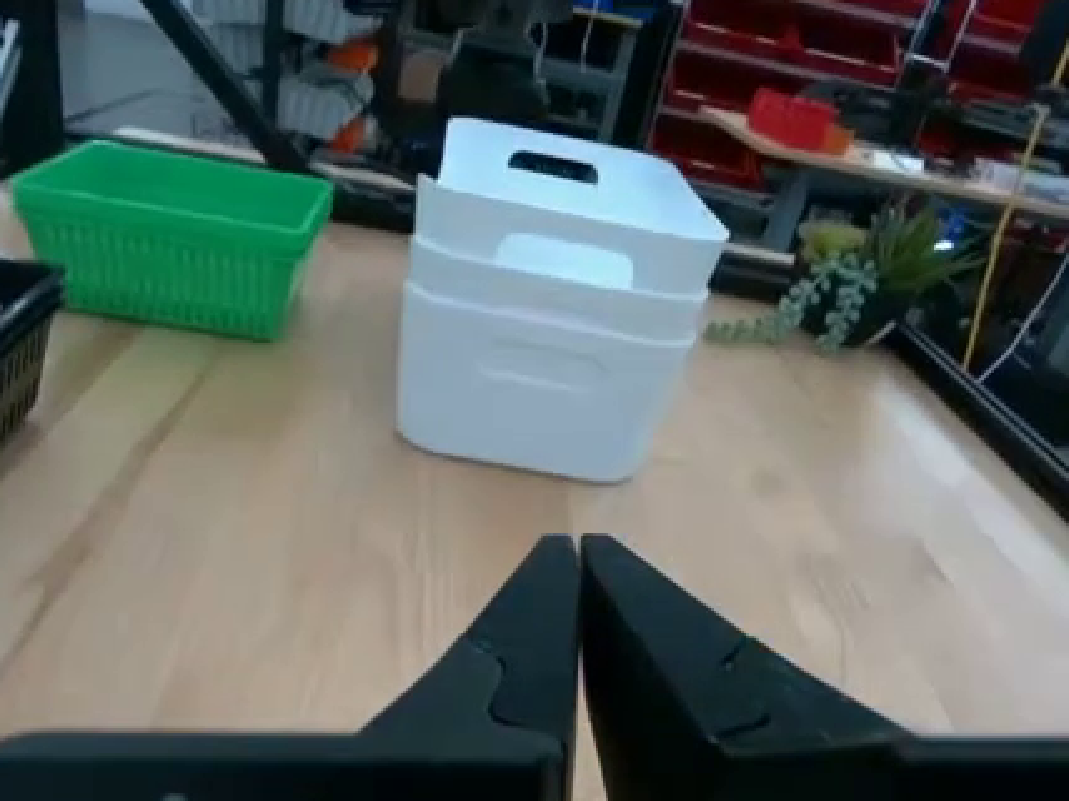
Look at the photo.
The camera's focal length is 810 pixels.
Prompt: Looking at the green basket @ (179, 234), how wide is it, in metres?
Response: 0.141 m.

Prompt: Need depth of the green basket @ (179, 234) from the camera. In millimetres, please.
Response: 410 mm.

